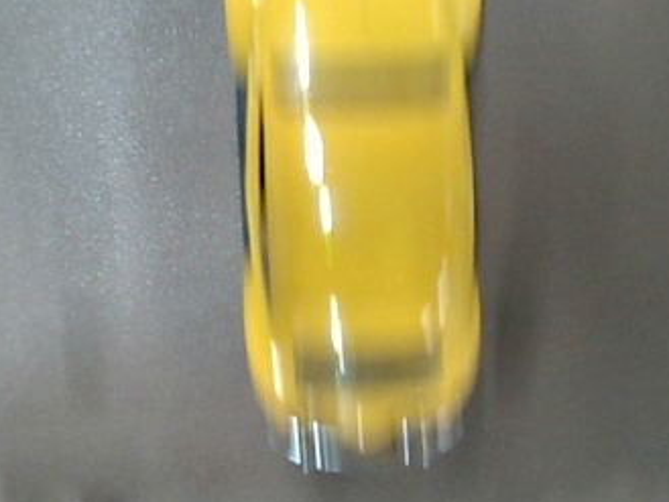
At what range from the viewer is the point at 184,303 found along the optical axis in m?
0.166

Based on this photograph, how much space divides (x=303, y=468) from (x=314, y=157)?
0.074m

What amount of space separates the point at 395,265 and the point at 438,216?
1.1 cm

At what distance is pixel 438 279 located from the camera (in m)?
0.135

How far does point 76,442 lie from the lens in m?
0.169

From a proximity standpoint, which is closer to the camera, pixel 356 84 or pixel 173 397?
pixel 356 84

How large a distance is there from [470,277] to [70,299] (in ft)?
0.275

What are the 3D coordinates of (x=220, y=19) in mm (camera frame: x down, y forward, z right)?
(-47, 158, -23)

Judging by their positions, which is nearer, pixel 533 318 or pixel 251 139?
pixel 251 139

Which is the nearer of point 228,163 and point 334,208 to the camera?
point 334,208

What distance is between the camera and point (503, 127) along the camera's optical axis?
0.537ft

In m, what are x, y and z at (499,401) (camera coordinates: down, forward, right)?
(0.033, 0.172, 0.036)

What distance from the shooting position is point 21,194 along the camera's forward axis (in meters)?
0.162

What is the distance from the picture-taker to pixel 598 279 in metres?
0.169

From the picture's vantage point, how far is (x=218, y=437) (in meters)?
0.171

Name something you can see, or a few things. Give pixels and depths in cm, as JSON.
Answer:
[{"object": "yellow beetle car", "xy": [362, 163], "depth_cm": 13.0}]

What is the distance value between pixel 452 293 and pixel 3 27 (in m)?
0.103

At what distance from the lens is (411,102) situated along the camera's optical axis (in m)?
0.130
